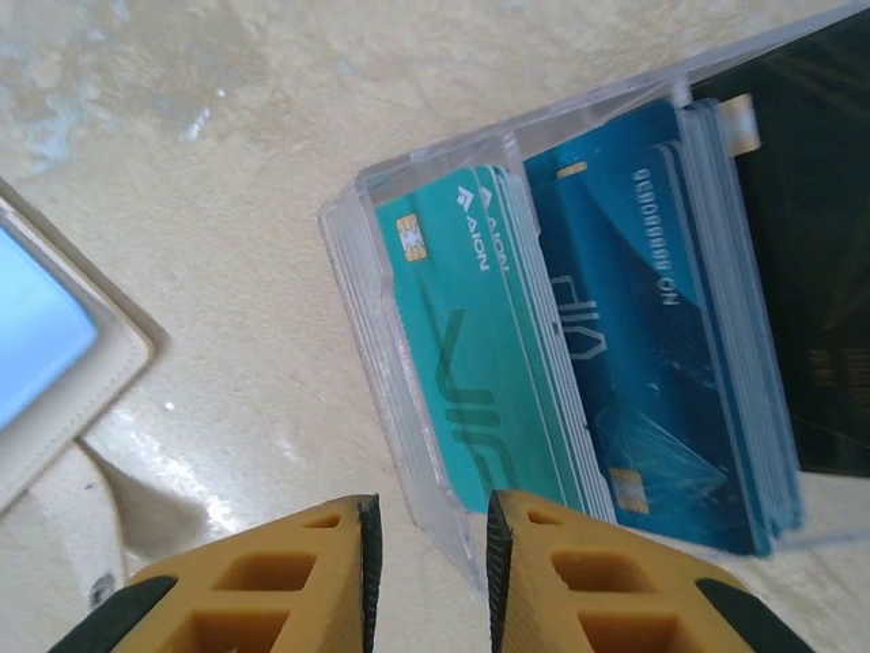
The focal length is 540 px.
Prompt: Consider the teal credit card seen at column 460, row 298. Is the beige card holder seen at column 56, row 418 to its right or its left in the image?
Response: left

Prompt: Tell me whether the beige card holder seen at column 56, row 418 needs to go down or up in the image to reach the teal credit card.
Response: up

